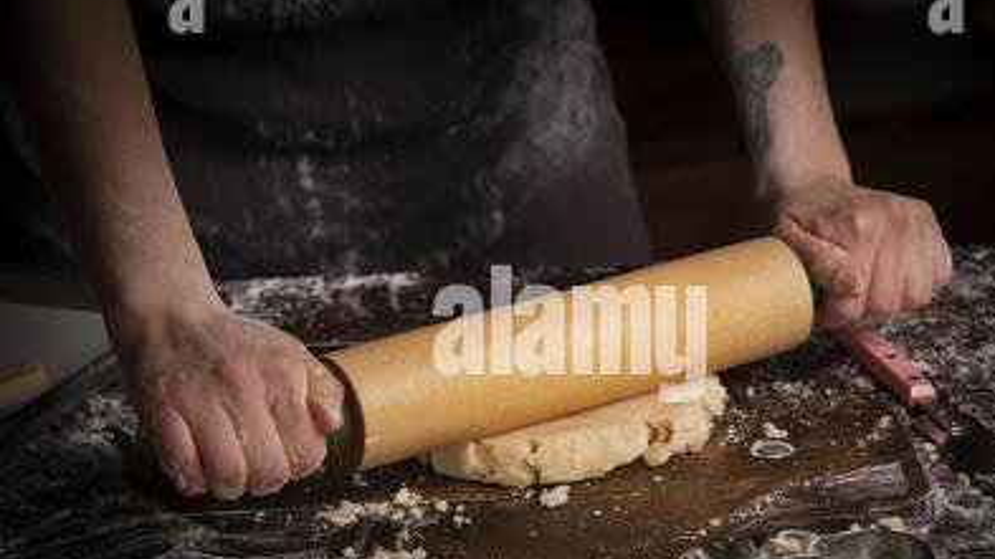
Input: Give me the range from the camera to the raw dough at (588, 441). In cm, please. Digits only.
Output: 89.5
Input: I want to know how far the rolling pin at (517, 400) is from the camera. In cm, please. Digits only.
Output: 90.0
